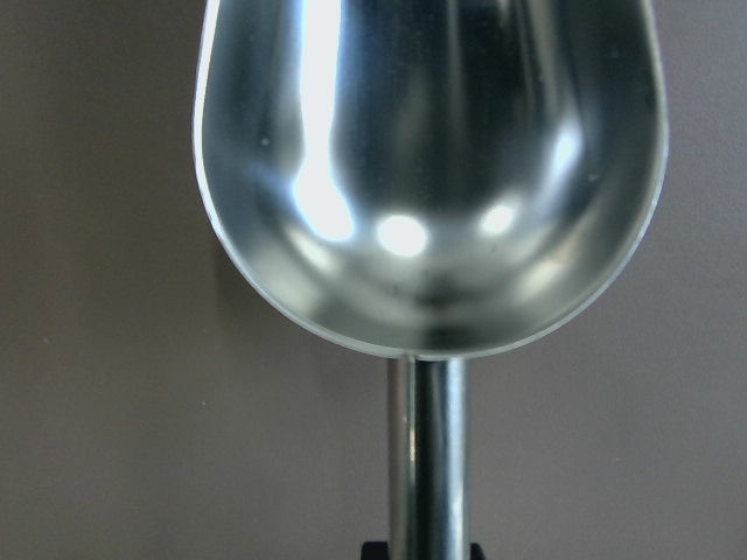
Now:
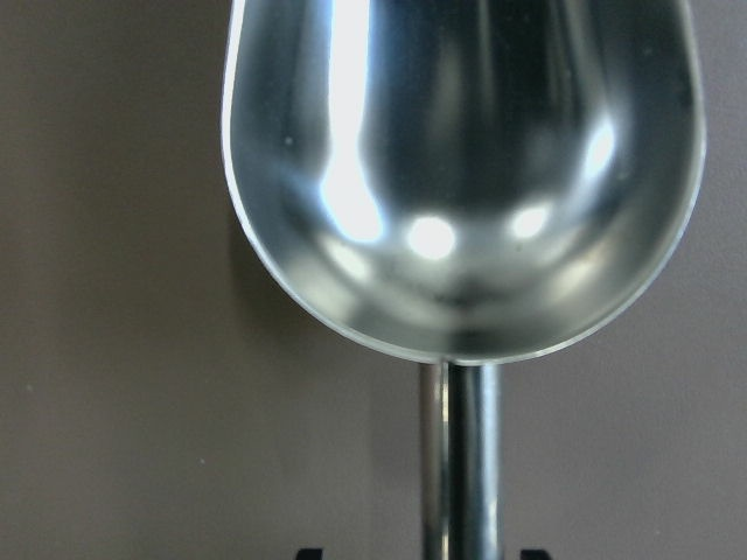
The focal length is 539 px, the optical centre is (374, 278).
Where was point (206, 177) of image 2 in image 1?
hidden
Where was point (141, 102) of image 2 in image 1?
[140, 79]
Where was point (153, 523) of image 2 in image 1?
[164, 463]
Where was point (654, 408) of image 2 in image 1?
[612, 348]
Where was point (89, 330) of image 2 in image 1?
[100, 289]
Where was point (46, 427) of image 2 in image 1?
[64, 378]
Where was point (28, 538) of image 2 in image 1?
[51, 479]
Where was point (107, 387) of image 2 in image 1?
[119, 340]
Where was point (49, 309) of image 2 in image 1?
[63, 270]
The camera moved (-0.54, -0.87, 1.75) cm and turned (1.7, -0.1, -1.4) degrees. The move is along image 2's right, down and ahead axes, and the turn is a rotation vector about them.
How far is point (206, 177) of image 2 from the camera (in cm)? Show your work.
In image 1: hidden, so can't triangulate
Depth by eye ≈ 15.1 cm
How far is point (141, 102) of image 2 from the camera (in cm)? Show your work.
In image 1: (140, 79)
Lens distortion: small
Corrected for the turn = (140, 79) rotated by (-1.7, 0.1, 1.4) degrees = (148, 92)
Parallax in y = 92 − 102 = -10 px
Pixels from centre = 92 − 278 = -186 px
Depth = (focal length × move down − pixels from centre × move ahead) ÷ parallax = (539 × (-0.87) − (-186) × 1.75) ÷ (-10) = (-468.93 − (-325.5)) ÷ (-10) = -143.43 ÷ (-10) = 14.3 cm
